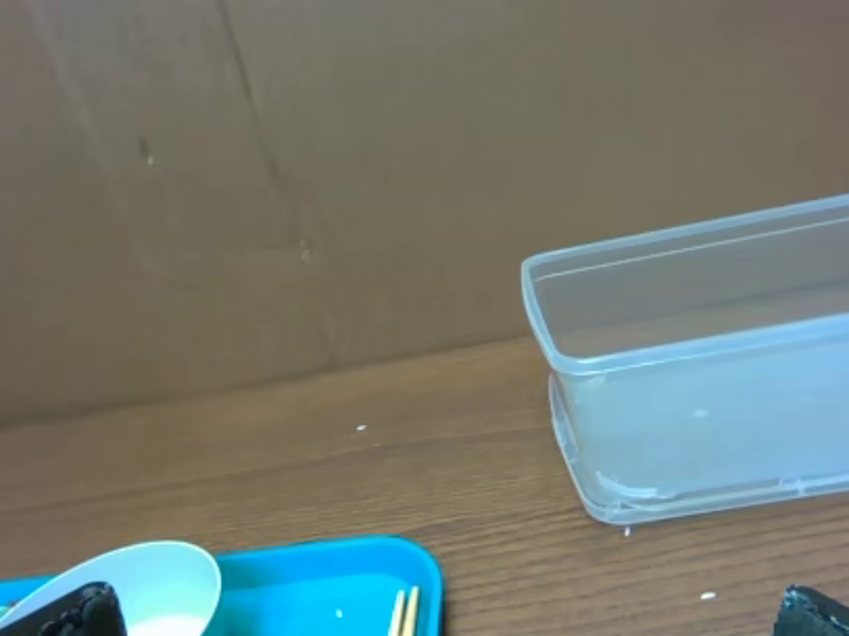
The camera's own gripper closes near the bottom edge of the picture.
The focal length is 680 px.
Query: After going 40 centimetres forward, am I still short of the white bowl seen at (161, 574)? Answer yes or no.
Result: no
Query: Need the left-right offset of the white bowl seen at (161, 574) wrt the fingertips. Answer in a sentence.
Result: I need to move sideways to line up with the white bowl seen at (161, 574), and the move is 15.4 centimetres left.
